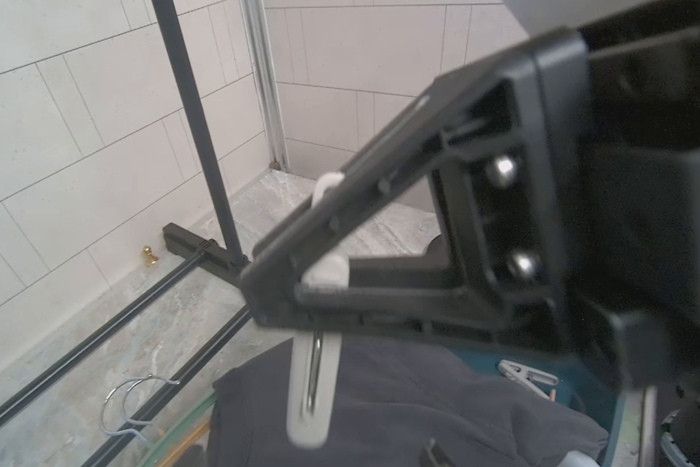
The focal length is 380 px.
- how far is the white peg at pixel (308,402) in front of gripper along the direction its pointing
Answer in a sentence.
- The axial distance from the jaws to the white peg at pixel (308,402) is 2.6 cm.
